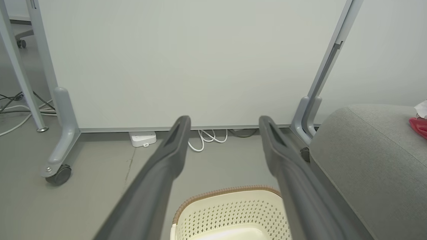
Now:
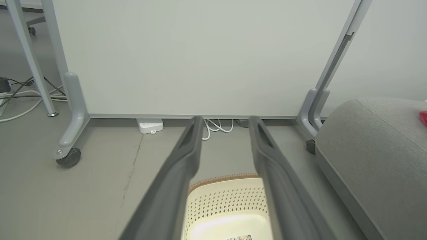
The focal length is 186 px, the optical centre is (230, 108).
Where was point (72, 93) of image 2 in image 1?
[62, 108]
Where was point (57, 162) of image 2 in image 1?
[46, 180]
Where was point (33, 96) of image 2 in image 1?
[23, 111]
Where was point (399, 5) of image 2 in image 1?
[385, 14]
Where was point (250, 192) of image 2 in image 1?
[245, 205]
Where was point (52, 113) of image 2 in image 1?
[42, 128]
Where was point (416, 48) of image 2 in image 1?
[404, 55]
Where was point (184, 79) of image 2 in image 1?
[176, 91]
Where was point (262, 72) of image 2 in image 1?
[255, 82]
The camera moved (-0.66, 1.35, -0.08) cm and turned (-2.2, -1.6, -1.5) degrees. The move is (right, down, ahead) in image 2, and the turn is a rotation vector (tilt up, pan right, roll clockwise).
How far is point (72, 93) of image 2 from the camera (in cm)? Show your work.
Same point in image 1: (62, 108)
Lens distortion: too large to triangulate
Depth ≈ 60.9 cm
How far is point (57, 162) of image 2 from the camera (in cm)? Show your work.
Same point in image 1: (46, 180)
Lens distortion: too large to triangulate
Depth ≈ 55.5 cm
